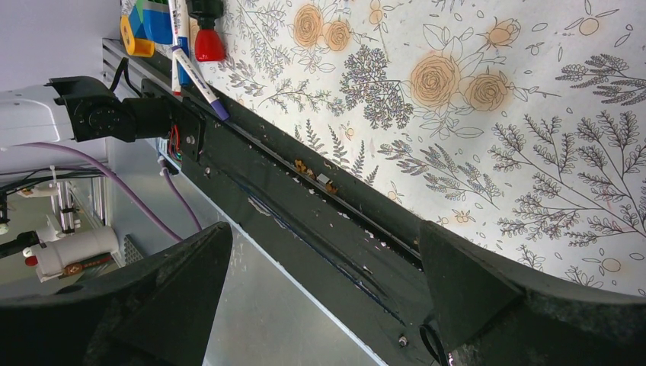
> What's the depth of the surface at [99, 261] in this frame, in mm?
838 millimetres.
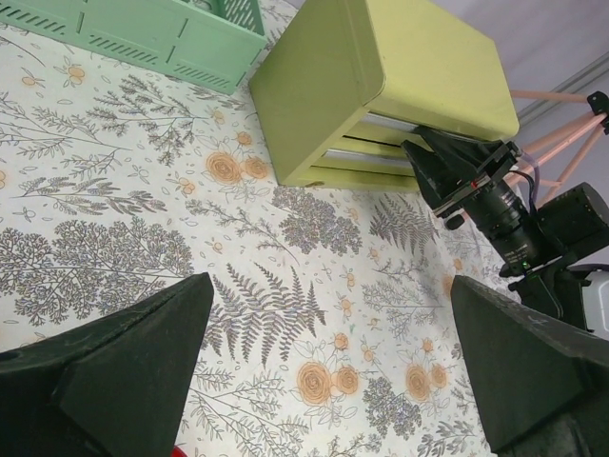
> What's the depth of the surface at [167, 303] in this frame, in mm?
113 millimetres.
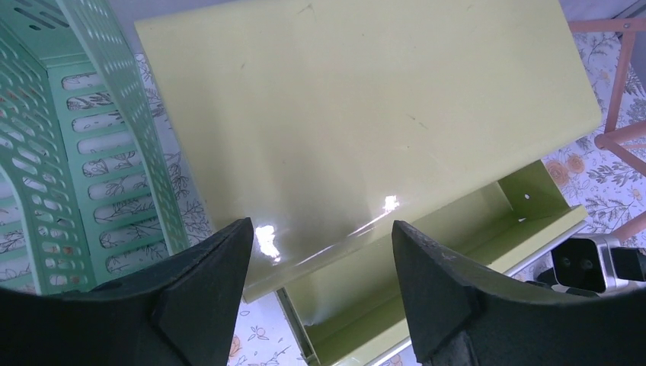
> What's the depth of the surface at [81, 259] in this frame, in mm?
275 millimetres.
